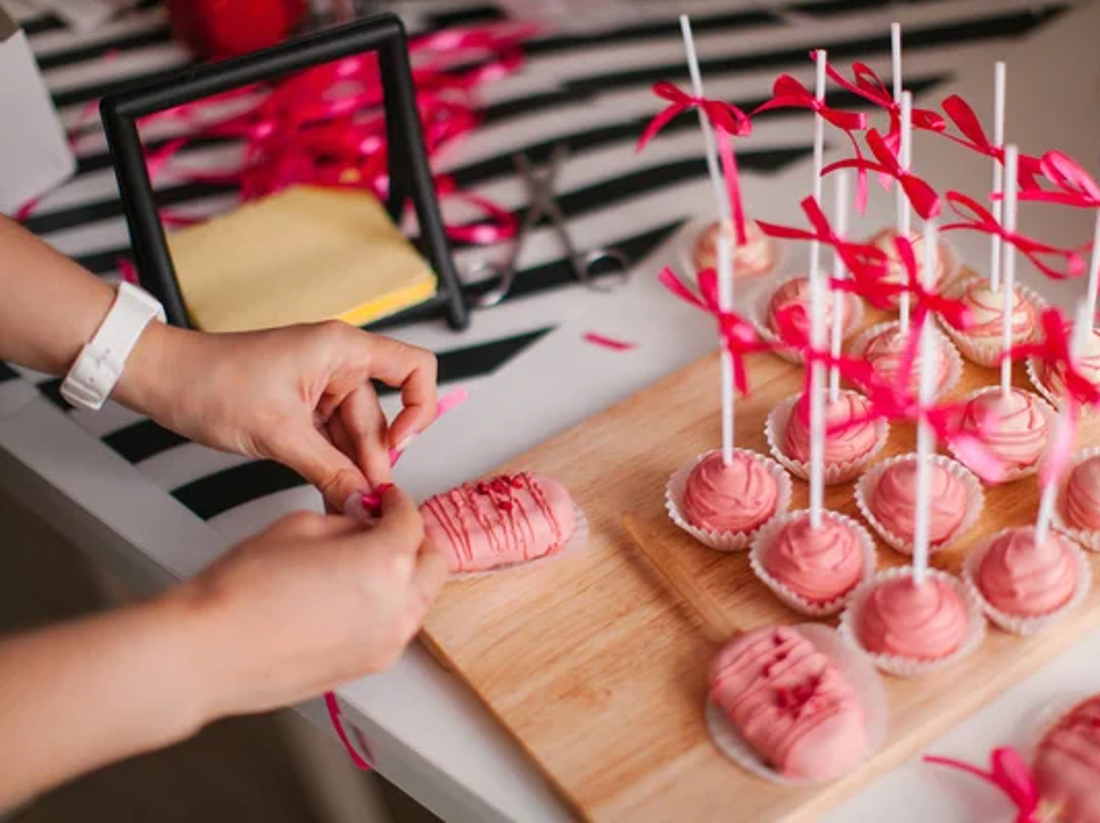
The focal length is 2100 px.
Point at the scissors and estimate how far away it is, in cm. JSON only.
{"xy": [558, 223], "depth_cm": 86.3}
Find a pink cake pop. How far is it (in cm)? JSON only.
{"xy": [791, 704], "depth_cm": 63.6}
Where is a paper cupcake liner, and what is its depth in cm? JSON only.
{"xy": [849, 671], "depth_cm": 65.5}
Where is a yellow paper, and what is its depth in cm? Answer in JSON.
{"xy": [298, 262], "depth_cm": 81.7}
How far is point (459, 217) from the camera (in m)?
0.883
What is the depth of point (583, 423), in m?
0.757
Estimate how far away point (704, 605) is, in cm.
68.1
